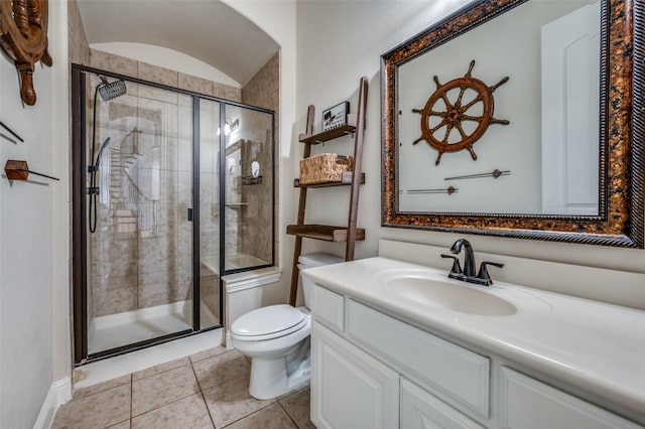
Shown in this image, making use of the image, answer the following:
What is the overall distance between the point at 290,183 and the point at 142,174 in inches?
50.5

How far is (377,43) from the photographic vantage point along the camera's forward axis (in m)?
1.51

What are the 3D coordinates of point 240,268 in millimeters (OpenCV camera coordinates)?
(-689, 452, 2158)

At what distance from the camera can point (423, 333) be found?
0.72 metres

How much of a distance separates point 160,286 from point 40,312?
4.12 ft

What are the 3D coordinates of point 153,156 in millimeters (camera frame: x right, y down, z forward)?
(-1489, -511, 2271)

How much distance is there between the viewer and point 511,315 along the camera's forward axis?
741mm

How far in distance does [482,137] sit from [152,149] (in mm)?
2497

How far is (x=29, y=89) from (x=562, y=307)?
199cm

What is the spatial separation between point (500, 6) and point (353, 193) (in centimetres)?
99

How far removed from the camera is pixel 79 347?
1523mm

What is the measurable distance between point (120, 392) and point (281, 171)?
1793 mm

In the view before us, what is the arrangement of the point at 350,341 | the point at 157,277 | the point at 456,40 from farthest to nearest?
1. the point at 157,277
2. the point at 456,40
3. the point at 350,341

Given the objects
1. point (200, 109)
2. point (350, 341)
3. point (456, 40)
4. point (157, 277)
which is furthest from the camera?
point (157, 277)

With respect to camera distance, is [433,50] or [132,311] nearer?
[433,50]

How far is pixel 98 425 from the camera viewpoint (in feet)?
4.19

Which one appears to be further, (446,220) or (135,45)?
(135,45)

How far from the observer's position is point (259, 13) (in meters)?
2.09

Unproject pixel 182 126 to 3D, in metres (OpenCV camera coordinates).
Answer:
(-1.16, -0.73, 2.13)

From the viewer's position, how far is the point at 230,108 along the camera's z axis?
2127 millimetres

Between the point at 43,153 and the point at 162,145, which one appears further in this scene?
the point at 162,145

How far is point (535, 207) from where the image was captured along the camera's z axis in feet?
3.04

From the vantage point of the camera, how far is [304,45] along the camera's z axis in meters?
2.16
